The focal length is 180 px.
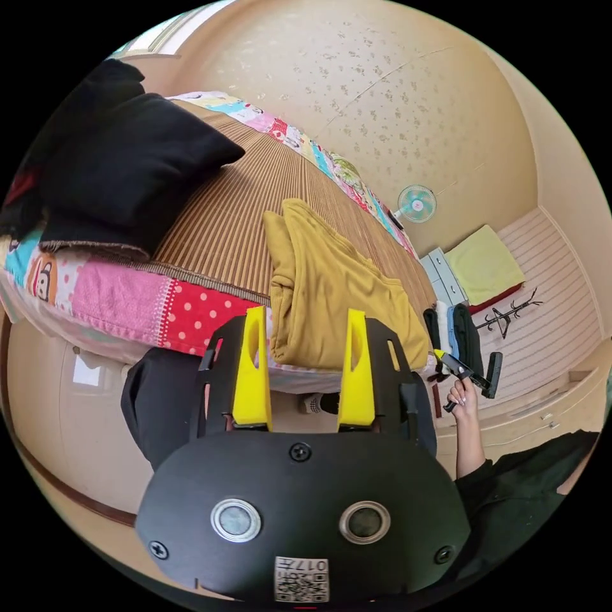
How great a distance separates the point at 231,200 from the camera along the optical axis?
338 millimetres

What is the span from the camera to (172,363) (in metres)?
0.206

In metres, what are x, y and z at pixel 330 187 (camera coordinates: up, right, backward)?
(0.712, 0.129, -0.871)

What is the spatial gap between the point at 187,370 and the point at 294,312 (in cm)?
18.4

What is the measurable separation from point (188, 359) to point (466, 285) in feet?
11.302

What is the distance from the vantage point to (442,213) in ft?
6.606

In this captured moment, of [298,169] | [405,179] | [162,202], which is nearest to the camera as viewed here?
[162,202]

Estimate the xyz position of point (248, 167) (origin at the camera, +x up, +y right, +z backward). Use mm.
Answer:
(458, -186, -441)

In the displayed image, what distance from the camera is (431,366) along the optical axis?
0.814 meters

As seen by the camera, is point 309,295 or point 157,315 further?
point 309,295

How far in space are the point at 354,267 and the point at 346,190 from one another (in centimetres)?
102.4

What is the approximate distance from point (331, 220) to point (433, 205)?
182.9 cm

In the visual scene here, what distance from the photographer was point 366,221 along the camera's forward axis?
1.027m

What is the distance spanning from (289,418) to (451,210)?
10.904 feet

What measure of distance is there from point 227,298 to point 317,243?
206mm

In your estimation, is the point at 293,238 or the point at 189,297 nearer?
the point at 189,297

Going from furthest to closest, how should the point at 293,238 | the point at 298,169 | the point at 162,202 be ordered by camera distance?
the point at 298,169 > the point at 293,238 > the point at 162,202

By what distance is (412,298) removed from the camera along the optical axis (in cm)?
94.8

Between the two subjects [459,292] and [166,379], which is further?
[459,292]

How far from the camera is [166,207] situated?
191 millimetres

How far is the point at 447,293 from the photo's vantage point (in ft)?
7.637

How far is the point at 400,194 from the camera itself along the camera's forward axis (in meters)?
1.670

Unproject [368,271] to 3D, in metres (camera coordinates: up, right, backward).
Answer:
(0.114, 0.168, -0.477)
